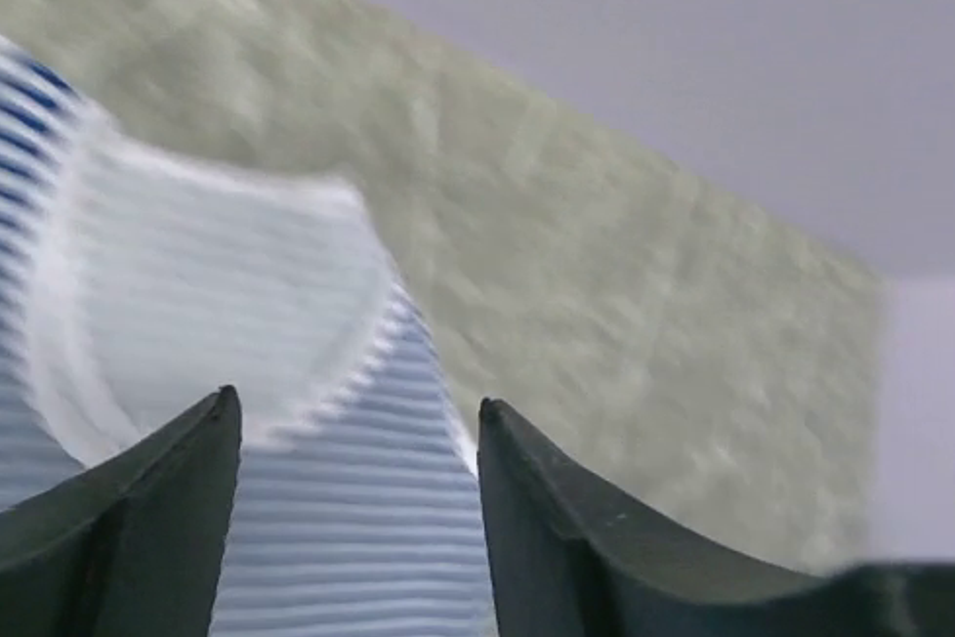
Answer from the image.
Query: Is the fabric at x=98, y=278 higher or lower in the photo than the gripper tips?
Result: Higher.
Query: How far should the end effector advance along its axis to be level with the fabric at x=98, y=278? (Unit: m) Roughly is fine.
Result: 0.13 meters forward.
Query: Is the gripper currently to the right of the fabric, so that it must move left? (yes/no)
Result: Yes
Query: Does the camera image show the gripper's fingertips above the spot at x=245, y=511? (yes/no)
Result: Yes.
